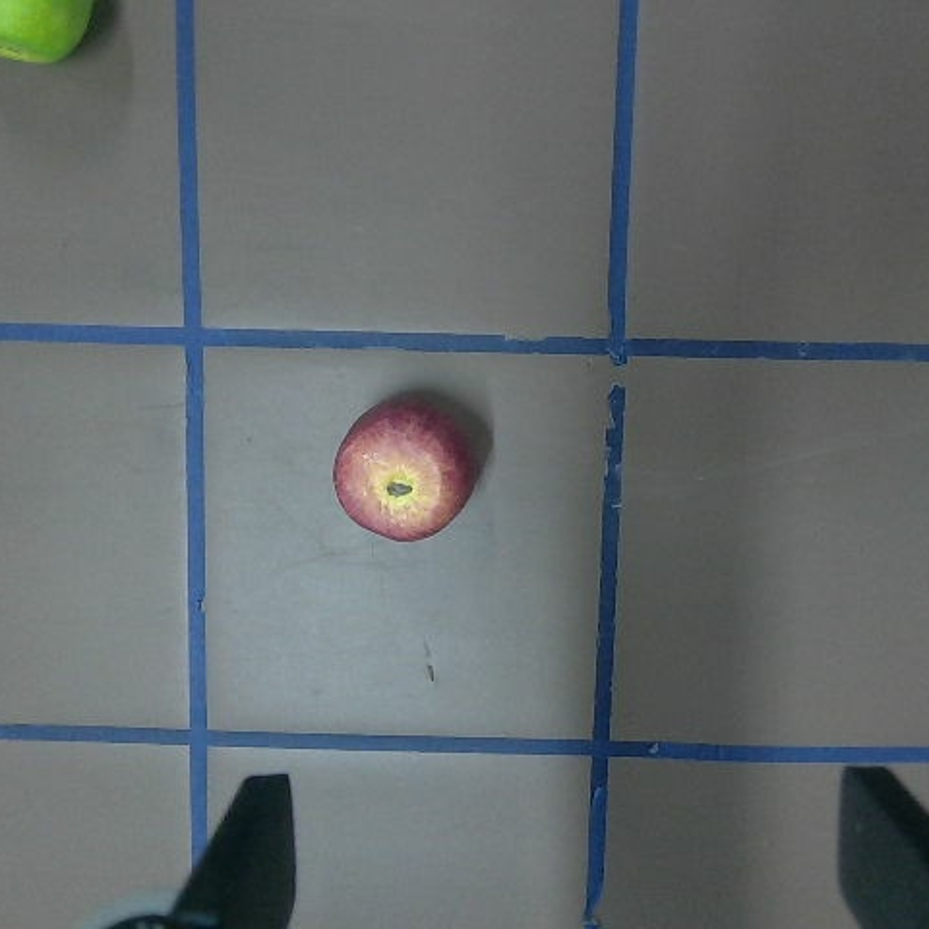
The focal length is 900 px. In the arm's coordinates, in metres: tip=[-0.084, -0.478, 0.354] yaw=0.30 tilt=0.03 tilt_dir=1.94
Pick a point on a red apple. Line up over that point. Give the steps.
Red apple: at (405, 465)
Where the gripper would land: (519, 513)
Gap right in the image ≈ -0.057 m
Gap up in the image ≈ 0.034 m
Image right, in the arm's axes = (cos(yaw), sin(yaw)) = (cos(0.30), sin(0.30)) = (0.955, 0.296)
Image up, in the arm's axes = (-sin(yaw), cos(yaw)) = (-0.296, 0.955)
Move = gap right × image right + gap up × image up = -0.057 × (0.955, 0.296) + 0.034 × (-0.296, 0.955) = (-0.064, 0.016) m
Goal = tip + move = (-0.084, -0.478) + (-0.064, 0.016) = (-0.148, -0.462) m
Length of the move = √((-0.064)² + 0.016²) = 0.066 m
Lined up to begin with (within 0.02 m)? 0.066 ≥ 0.02, so no
